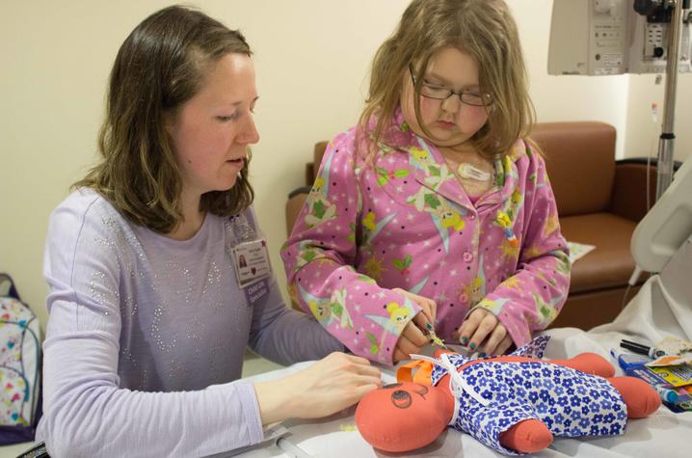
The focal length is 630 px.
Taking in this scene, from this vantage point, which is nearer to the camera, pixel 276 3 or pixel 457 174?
pixel 457 174

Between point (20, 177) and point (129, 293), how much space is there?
189 cm

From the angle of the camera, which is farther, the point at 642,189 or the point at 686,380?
the point at 642,189

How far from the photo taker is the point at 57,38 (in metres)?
2.57

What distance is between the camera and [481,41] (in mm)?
1162

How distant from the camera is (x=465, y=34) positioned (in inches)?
45.5

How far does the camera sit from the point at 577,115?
12.8 ft

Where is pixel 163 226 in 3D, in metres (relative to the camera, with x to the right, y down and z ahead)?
(-0.31, 0.00, 1.08)

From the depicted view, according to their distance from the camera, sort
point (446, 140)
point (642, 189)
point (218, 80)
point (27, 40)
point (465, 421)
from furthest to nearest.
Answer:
point (642, 189) > point (27, 40) > point (446, 140) > point (218, 80) > point (465, 421)

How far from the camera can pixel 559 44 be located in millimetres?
2076

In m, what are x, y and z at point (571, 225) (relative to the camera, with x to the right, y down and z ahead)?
(1.18, -0.02, 3.34)

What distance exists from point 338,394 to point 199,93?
0.52 metres

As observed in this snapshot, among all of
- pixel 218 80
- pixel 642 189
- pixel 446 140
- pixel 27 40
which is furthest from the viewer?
pixel 642 189

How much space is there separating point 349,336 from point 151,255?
0.37m

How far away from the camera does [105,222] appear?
1.02 metres

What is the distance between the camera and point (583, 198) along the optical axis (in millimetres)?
3520

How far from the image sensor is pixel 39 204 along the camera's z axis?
267cm

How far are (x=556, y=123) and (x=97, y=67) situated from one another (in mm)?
2391

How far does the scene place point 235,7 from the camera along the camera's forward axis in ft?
9.41

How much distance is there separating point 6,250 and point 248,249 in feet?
6.10

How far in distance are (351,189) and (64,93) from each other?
1.87 meters

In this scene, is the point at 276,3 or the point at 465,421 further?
the point at 276,3

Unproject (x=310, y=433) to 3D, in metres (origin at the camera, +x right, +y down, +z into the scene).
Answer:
(-0.05, 0.30, 0.92)
